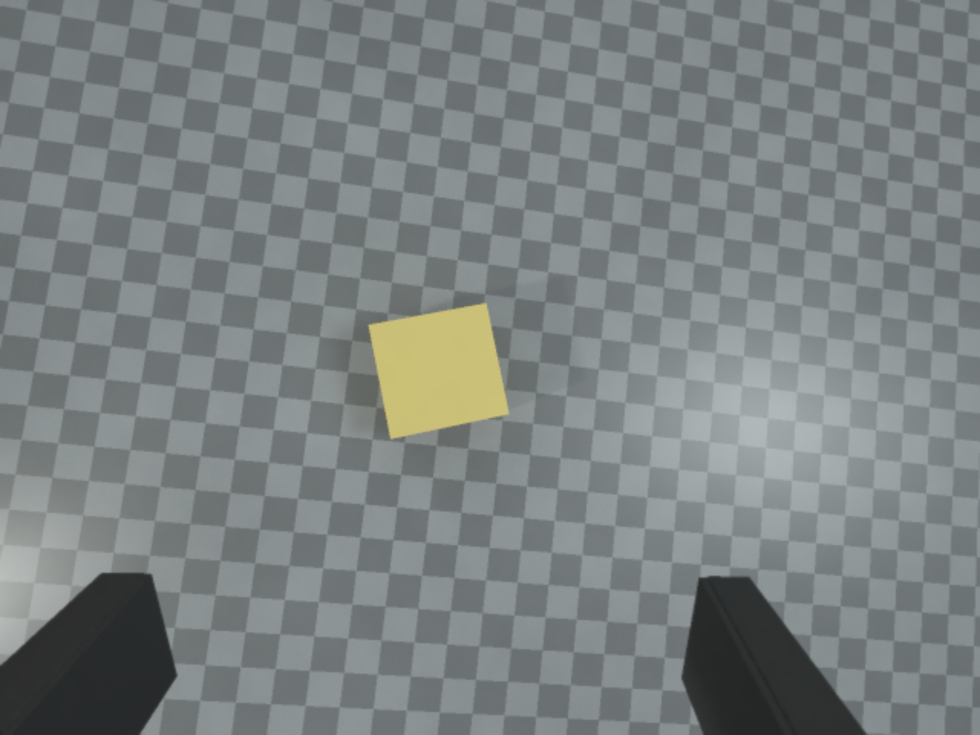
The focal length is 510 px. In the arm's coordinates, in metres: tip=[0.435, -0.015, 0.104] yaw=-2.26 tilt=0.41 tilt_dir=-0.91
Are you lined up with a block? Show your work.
Block: at (438, 369)
Spot straight below the gripper: (433, 490)
Error right in the picture ≈ 0.001 m
Error up in the picture ≈ 0.052 m
Picture right, in the arm's axes = (cos(yaw), sin(yaw)) = (cos(-2.26), sin(-2.26)) = (-0.636, -0.772)
Picture up, in the arm's axes = (-sin(yaw), cos(yaw)) = (0.772, -0.636)
Move = error right × picture right + error up × picture up = 0.001 × (-0.636, -0.772) + 0.052 × (0.772, -0.636) = (0.040, -0.034) m
Target = tip + move = (0.435, -0.015) + (0.040, -0.034) = (0.475, -0.049) m
Distance to move = √(0.040² + (-0.034)²) = 0.052 m
Lined up (within 0.02 m)? 0.052 ≥ 0.02, so no
